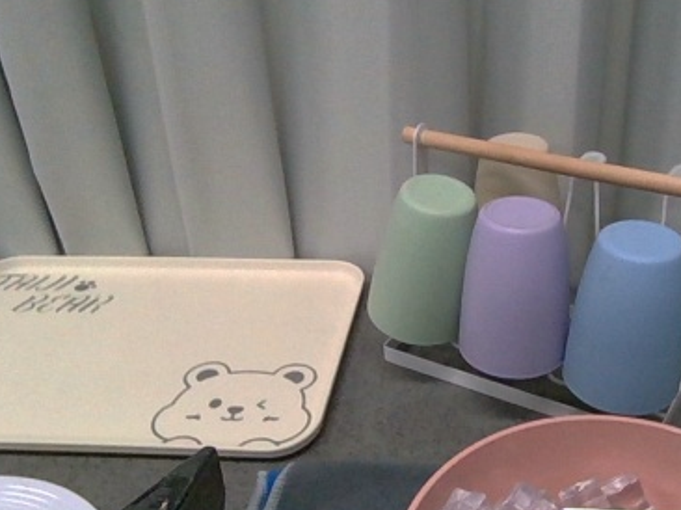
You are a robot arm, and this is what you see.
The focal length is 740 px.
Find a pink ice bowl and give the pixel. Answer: (469,497)
